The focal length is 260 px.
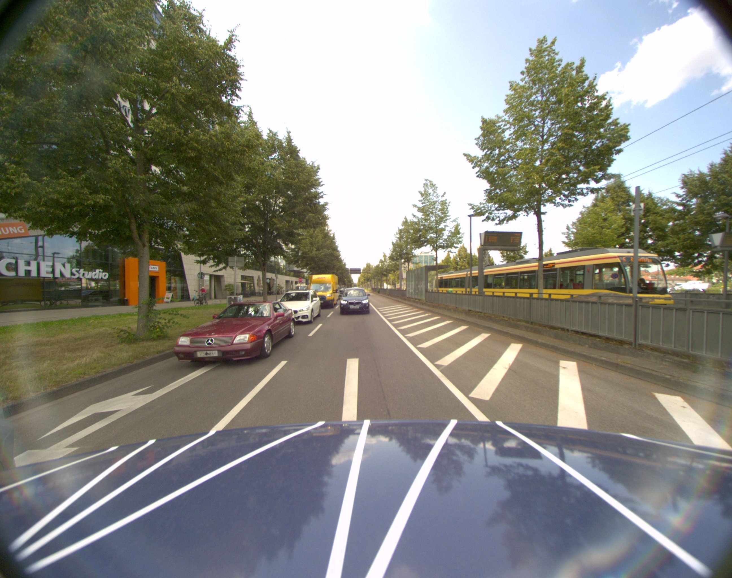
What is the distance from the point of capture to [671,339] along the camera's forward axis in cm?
420

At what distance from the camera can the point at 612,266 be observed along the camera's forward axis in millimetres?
13931

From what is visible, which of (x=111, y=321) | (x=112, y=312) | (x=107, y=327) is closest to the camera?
(x=107, y=327)

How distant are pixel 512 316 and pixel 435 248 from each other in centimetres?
958

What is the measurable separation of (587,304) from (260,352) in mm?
7642

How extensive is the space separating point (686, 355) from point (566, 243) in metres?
18.7

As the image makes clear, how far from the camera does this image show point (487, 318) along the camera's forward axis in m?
10.0

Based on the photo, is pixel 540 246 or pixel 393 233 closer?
pixel 540 246

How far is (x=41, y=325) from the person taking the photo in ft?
34.5

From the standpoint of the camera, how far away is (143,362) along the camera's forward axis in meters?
5.82

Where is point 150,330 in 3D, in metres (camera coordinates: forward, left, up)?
(7.55, 6.36, -1.15)

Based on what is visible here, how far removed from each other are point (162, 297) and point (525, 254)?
1428 inches

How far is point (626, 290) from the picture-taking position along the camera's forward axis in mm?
11468

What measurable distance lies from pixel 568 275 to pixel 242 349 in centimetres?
1946

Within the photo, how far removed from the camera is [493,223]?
9.53 metres

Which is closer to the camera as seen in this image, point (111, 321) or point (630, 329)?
point (630, 329)

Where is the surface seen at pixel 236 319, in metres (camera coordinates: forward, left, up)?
(7.71, 3.92, -0.81)

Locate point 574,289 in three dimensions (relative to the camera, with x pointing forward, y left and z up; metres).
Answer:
(13.69, -11.01, 0.10)

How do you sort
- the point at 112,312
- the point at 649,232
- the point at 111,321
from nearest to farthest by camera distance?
the point at 111,321, the point at 112,312, the point at 649,232

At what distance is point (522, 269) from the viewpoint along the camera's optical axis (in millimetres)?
18171

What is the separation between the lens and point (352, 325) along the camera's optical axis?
11.8m

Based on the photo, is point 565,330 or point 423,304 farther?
point 423,304

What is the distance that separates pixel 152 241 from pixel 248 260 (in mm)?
10052
